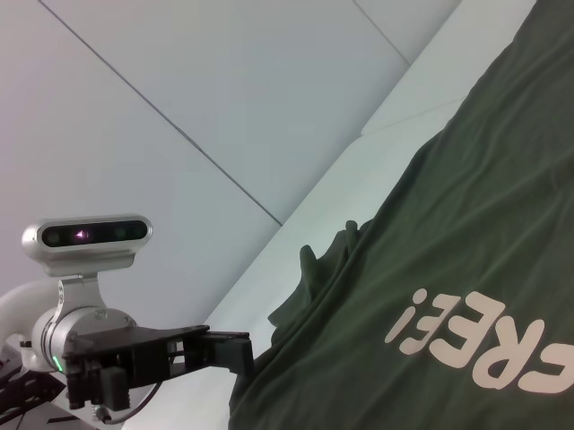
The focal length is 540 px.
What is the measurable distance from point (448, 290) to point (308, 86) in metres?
0.620

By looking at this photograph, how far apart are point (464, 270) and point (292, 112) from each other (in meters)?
0.592

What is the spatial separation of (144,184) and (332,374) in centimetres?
53.2

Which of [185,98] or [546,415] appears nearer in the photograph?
[546,415]

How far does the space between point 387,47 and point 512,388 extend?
2.656 ft

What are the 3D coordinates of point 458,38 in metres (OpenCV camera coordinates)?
(0.261, -0.283, 0.860)

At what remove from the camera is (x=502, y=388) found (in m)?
0.297

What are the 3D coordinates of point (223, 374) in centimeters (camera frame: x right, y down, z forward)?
(-8.2, 18.7, 65.5)

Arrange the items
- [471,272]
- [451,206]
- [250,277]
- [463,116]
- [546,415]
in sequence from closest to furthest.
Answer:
[546,415], [471,272], [451,206], [463,116], [250,277]

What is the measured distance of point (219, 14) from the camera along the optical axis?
88.4cm

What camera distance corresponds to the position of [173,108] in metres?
0.868

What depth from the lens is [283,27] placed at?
3.027 feet

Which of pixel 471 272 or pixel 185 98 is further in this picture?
pixel 185 98

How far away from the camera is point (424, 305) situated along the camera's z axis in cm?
41.0

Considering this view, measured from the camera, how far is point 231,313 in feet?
2.639

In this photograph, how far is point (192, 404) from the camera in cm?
66.9

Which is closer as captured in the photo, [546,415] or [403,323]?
[546,415]

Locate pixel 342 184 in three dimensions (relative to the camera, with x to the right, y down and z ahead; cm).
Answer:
(7.5, -5.2, 81.9)

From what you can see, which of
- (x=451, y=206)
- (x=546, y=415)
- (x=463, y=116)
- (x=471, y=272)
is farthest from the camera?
(x=463, y=116)

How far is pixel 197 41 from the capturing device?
0.874 m

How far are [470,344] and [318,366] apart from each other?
15.3cm

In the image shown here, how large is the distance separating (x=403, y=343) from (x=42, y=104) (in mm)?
655

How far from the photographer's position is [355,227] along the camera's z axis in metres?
0.577
